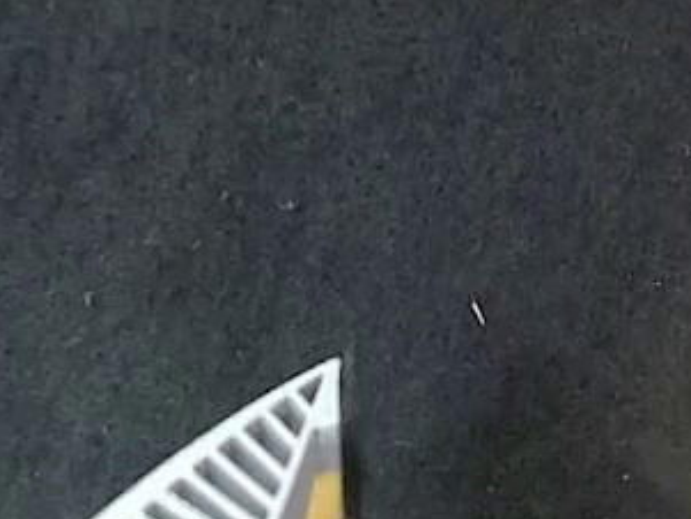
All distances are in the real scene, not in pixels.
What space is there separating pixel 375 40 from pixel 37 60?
57 millimetres

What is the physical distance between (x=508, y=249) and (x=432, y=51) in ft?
0.122

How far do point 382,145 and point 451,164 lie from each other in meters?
0.012

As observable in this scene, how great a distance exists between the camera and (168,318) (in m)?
0.168

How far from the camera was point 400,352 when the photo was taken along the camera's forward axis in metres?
0.166

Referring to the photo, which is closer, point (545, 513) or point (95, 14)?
point (545, 513)

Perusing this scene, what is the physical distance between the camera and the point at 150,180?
0.174 m

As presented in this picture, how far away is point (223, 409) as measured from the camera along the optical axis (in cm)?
16.5

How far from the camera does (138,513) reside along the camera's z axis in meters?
0.106

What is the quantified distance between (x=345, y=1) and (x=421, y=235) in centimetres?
4.4

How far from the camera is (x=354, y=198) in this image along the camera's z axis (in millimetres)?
172

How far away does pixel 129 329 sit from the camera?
0.168 meters

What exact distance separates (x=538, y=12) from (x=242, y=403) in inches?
3.28

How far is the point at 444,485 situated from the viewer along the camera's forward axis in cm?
16.1

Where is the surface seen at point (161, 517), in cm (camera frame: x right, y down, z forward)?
(-1.8, 2.6, 10.7)

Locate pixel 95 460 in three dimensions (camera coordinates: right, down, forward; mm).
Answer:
(-38, 31, 164)

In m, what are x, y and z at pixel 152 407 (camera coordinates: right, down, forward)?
(-0.030, 0.023, 0.165)

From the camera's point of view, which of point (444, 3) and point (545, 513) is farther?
point (444, 3)

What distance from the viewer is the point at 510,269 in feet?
0.554

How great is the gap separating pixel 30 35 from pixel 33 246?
37mm
